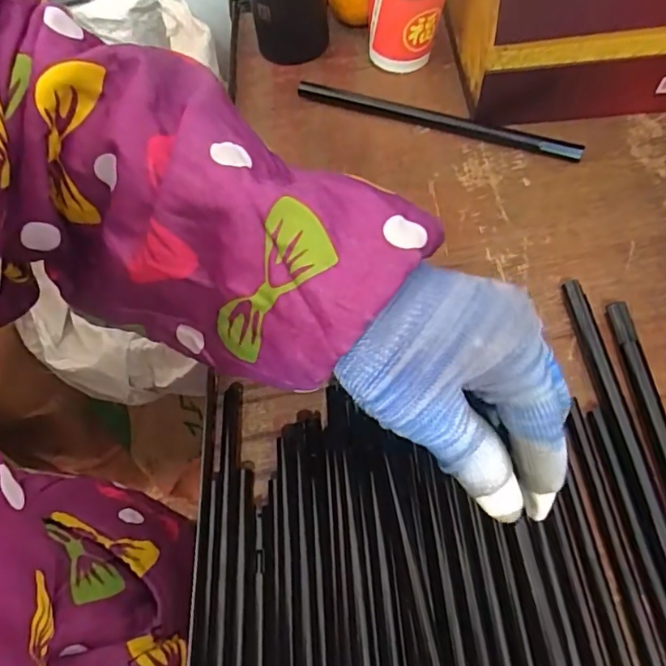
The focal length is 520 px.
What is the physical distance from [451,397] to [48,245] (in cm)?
19.1

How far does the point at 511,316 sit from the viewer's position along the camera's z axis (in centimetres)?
18.0

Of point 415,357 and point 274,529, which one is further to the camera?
point 274,529

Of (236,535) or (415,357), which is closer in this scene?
(415,357)

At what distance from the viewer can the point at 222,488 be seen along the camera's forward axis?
0.926 ft

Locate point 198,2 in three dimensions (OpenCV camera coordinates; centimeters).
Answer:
(-13.7, -33.6, 52.6)

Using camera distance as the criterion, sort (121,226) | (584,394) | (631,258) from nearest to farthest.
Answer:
(121,226)
(584,394)
(631,258)

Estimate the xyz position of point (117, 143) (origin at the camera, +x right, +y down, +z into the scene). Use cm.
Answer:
(-8.6, -7.5, 20.6)

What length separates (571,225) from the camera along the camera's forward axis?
14.21 inches

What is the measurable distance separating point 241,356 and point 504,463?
111mm

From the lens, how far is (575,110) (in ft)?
1.33

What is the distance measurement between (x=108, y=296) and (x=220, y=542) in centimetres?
13.4

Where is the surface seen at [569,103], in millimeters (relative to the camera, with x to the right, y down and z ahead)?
(182, -177, 399)

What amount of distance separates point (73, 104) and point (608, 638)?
13.09 inches

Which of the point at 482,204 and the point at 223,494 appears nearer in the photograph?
the point at 223,494

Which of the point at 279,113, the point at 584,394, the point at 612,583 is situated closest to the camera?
the point at 612,583

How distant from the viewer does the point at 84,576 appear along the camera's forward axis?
0.985 feet

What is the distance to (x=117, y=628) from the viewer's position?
291 millimetres

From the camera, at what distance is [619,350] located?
0.31 metres

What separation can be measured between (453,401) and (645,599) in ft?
0.52

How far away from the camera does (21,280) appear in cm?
27.6

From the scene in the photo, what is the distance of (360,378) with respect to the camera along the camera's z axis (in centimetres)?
19.1

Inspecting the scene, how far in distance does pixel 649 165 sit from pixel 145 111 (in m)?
0.36
